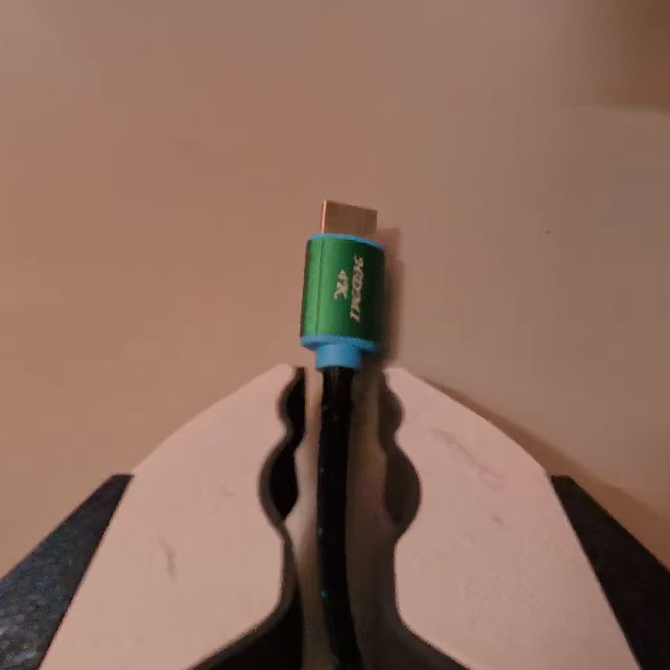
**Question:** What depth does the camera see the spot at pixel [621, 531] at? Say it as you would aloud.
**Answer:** Three inches

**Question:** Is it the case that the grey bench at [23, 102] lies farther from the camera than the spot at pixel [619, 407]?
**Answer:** Yep

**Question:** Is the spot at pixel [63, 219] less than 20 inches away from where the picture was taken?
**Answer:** Yep

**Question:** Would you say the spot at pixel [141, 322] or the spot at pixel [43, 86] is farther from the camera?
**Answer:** The spot at pixel [43, 86]

